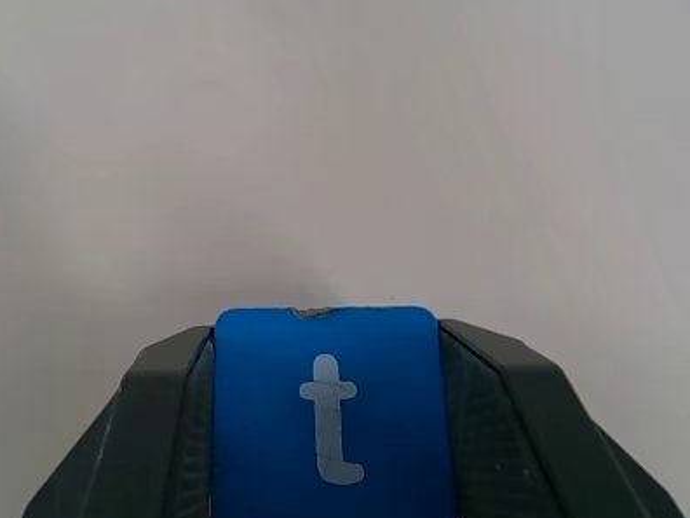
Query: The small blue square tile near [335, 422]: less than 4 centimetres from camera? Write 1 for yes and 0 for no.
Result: 0
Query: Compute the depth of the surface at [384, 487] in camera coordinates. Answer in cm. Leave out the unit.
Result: 8.6
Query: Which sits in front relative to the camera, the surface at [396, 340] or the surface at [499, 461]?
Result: surface at [499, 461]
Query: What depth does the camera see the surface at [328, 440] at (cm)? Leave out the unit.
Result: 8.8
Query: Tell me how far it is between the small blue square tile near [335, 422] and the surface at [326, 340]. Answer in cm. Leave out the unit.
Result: 1.1
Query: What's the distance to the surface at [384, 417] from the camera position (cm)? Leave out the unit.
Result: 8.9
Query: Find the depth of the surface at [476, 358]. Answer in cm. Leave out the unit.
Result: 8.0
